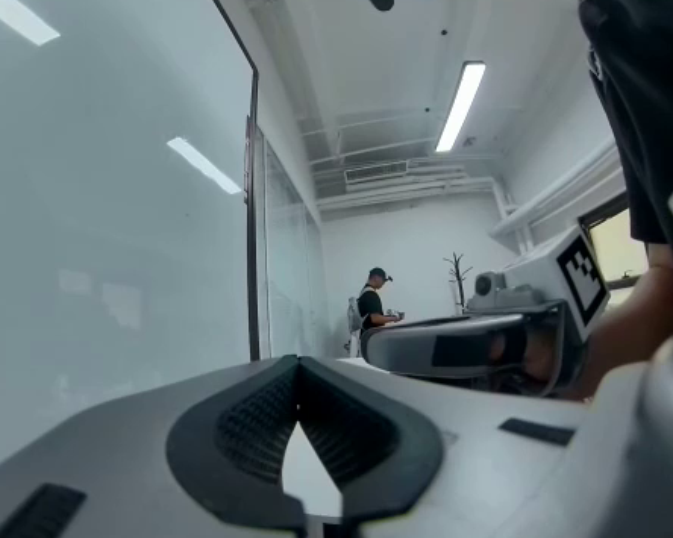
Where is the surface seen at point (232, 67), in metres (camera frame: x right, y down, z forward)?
(-0.161, -0.335, 0.268)

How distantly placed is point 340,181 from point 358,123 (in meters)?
1.154

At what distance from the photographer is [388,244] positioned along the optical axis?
11.755ft

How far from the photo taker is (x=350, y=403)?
0.076 metres

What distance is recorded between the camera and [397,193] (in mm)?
3309

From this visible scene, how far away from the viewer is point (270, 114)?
1531 millimetres

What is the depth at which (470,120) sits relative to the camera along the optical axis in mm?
2511

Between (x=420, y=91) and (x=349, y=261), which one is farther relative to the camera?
(x=349, y=261)

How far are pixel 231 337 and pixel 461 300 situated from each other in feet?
11.658

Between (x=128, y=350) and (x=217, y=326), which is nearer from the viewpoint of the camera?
(x=128, y=350)

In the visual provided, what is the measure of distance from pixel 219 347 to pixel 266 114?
177.8 centimetres

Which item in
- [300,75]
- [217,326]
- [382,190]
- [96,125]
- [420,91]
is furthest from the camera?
[382,190]

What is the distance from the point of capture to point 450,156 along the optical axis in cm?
315.3

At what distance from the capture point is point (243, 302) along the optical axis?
27.1cm

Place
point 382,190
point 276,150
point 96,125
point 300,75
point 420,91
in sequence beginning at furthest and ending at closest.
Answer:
point 382,190
point 420,91
point 300,75
point 276,150
point 96,125

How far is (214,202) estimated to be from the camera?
8.89 inches

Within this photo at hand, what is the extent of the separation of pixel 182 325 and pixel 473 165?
4296mm

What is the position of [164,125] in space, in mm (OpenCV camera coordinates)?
(-152, -130, 145)

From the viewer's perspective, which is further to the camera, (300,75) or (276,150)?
(300,75)

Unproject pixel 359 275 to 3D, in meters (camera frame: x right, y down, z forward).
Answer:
(0.363, 0.095, 3.552)

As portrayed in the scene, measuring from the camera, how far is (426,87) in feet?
7.014

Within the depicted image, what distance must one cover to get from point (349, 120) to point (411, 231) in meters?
1.909

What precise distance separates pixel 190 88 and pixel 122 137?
0.419 ft
